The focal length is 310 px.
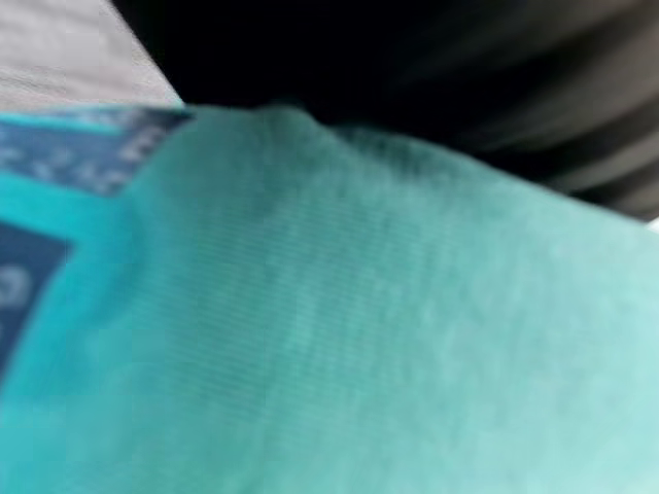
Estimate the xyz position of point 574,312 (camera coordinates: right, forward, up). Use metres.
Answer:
(0.048, 0.063, -0.011)

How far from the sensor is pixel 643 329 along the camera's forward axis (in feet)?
0.213

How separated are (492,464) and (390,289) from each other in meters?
0.036

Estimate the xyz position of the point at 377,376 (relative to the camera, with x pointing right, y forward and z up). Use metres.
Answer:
(0.007, 0.055, -0.021)

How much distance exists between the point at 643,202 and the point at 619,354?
0.133 feet

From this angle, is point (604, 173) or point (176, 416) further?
point (604, 173)

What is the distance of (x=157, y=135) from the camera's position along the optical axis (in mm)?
64

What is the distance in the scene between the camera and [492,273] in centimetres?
6.2

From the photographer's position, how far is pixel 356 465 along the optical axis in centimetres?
5.3

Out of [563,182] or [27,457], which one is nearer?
[27,457]

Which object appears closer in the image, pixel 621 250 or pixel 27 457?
pixel 27 457

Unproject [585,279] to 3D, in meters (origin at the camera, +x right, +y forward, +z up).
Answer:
(0.052, 0.065, -0.005)

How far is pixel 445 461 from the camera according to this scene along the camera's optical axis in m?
0.055

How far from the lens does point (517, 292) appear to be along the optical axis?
62mm

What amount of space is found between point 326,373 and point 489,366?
0.101 ft

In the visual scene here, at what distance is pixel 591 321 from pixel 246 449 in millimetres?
70

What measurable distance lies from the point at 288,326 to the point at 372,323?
1.5cm

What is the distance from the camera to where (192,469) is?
0.048 m

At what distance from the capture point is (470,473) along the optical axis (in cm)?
5.5

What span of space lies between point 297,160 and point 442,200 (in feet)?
0.098

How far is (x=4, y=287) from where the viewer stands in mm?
51
